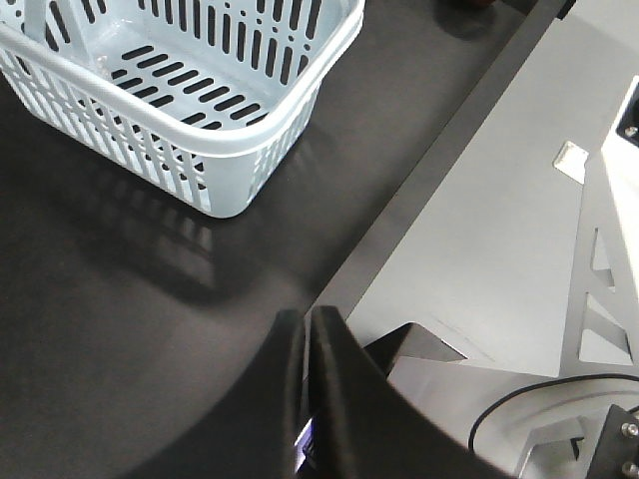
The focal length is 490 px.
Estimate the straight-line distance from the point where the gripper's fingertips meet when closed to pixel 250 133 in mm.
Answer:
185

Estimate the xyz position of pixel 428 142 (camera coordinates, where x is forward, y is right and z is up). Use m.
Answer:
(0.487, 0.117, 0.078)

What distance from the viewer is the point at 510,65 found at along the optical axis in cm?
53.7

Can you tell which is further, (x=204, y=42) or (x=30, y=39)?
(x=204, y=42)

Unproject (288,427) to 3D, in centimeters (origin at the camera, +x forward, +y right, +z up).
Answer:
(7.0, -0.3, -2.9)

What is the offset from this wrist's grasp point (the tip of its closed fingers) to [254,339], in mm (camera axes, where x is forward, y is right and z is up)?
(252, -41, -58)

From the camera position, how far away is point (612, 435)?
11.03 inches

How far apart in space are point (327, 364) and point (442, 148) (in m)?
0.421

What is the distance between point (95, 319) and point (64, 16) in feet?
0.818

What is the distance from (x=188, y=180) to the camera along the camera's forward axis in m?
0.375

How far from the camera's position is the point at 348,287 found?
0.398 metres

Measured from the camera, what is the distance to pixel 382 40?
553mm

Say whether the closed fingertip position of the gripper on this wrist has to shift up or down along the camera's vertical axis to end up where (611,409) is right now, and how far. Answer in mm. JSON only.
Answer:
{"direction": "down", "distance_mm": 82}

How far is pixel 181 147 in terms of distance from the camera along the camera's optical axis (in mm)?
287

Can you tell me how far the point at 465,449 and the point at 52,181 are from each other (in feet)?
1.392

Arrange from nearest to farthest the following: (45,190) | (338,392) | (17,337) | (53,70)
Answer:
1. (338,392)
2. (53,70)
3. (17,337)
4. (45,190)

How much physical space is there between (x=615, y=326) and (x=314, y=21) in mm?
376

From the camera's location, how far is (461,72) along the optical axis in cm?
54.1

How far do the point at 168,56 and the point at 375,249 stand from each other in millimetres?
277

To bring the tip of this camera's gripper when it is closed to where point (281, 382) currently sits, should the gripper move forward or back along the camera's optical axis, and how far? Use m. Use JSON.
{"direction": "back", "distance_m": 0.038}

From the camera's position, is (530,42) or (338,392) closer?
(338,392)

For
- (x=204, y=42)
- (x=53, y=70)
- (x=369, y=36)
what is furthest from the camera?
(x=369, y=36)

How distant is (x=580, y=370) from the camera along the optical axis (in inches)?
17.38

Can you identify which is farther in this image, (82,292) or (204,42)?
(204,42)

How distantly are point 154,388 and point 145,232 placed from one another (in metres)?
0.124

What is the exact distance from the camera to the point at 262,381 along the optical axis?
3.28 inches

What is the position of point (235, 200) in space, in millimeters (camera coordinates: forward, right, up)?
(370, -55, 16)
